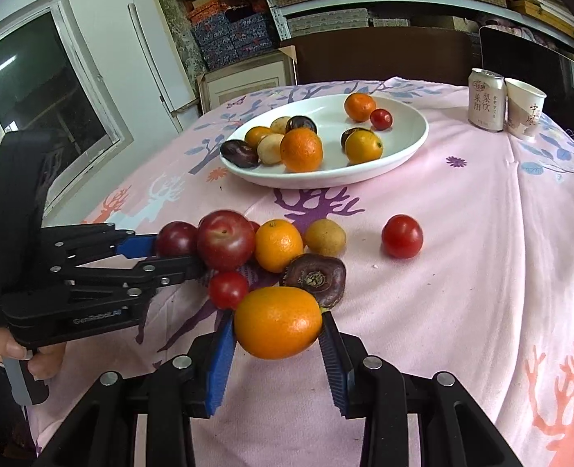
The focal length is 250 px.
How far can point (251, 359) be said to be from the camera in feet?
0.471

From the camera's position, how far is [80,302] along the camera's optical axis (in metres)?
0.087

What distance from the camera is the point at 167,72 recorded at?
1147 mm

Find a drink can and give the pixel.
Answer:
(486,99)

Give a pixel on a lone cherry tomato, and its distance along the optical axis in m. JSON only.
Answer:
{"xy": [402, 236], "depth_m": 0.155}

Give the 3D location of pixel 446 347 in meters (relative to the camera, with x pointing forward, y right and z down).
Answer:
(0.114, 0.094, 0.064)

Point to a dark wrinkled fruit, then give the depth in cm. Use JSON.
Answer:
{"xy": [314, 279], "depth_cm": 15.2}

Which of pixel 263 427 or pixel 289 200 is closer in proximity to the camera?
pixel 263 427

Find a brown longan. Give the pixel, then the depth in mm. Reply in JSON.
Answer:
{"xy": [325, 238], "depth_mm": 172}

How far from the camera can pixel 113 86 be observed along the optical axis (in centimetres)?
91.9

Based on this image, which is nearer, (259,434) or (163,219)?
(259,434)

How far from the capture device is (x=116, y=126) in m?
1.060

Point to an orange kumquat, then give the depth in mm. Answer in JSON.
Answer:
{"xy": [278, 327], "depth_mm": 98}

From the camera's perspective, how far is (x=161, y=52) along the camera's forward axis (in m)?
1.058

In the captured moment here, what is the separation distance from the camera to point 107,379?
2.20 inches

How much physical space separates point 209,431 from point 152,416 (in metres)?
0.095

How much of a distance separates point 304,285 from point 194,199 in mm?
210

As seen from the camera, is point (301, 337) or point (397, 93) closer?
point (301, 337)

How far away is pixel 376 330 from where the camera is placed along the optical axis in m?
0.137

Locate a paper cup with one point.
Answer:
(525, 107)

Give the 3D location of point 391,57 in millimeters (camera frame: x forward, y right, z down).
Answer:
(821, 451, -764)

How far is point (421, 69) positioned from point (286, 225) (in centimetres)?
108.9

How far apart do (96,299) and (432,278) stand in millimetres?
199
